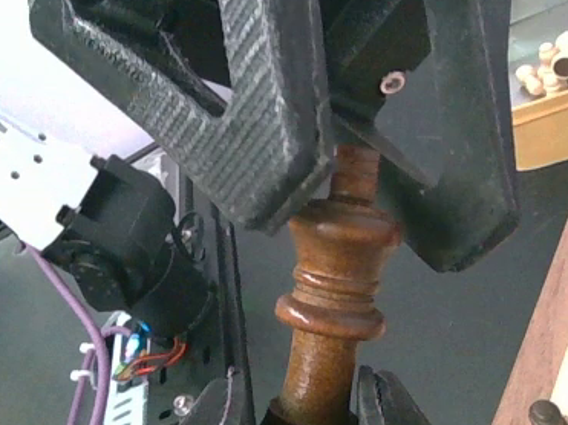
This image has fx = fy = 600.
Q1. Depth of the spot at (144, 29) from the viewer?
A1. approx. 0.112m

Q2. I'm trying to figure out if the spot at (499, 289) or the spot at (328, 213) is closer to the camera. Which?
A2. the spot at (328, 213)

Q3. If you measured straight from the spot at (499, 289) to the spot at (144, 29) with a ruler, what would you get?
A3. approx. 0.318m

Q4. For this image, determine the depth of the spot at (389, 392).
A4. approx. 0.082m

Q5. Judging from the image, how far is the spot at (389, 392) from the spot at (135, 64)?
A5. approx. 0.064m

